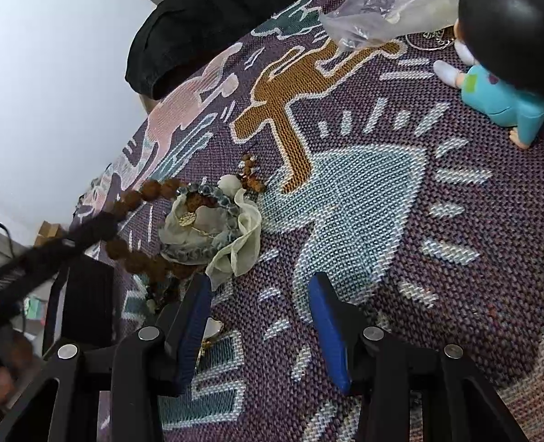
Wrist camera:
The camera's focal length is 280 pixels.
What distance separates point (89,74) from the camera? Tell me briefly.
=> Around 125.3 centimetres.
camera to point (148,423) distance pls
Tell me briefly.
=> I'd estimate 4.6 centimetres.
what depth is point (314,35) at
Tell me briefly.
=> Point (314,35) sits about 25.9 centimetres away.
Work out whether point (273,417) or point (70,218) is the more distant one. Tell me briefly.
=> Point (70,218) is further away.
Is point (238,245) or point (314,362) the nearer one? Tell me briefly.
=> Point (314,362) is the nearer one.
